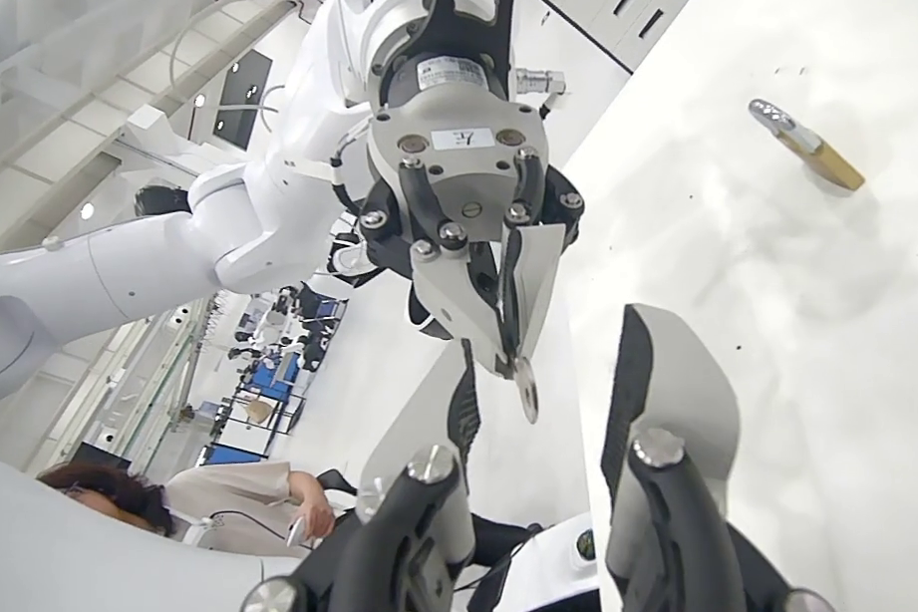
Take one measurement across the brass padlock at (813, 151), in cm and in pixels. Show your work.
Real span ≈ 6.9 cm
Endpoints: (755, 99), (856, 190)
Apparent span = √((856 − 755)² + (190 − 99)²) = 136 px
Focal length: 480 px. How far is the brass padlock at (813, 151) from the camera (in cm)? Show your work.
Depth = focal length × real span ÷ apparent span = 480 × 6.9 ÷ 136 = 24.4 cm
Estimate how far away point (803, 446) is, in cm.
21.3
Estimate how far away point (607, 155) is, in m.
0.499
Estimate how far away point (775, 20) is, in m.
0.335
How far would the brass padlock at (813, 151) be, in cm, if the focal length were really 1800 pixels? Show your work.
Depth = focal length × real span ÷ apparent span = 1800 × 6.9 ÷ 136 = 91.3 cm
